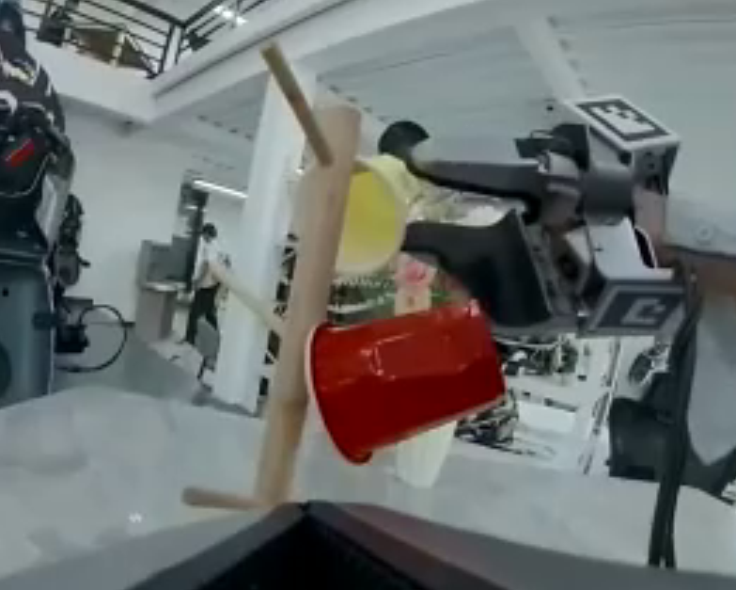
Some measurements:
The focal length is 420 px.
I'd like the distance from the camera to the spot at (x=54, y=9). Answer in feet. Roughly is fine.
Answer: Roughly 11 ft.
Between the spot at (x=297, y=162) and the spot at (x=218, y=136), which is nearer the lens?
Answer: the spot at (x=297, y=162)
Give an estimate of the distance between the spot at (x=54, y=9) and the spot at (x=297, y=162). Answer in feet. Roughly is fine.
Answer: It's about 12 ft.
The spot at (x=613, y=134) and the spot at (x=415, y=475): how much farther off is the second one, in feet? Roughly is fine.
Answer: About 1 ft.
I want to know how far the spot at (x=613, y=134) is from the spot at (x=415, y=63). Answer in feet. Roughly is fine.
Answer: ~10 ft
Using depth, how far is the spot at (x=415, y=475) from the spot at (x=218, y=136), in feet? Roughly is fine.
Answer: About 17 ft apart.
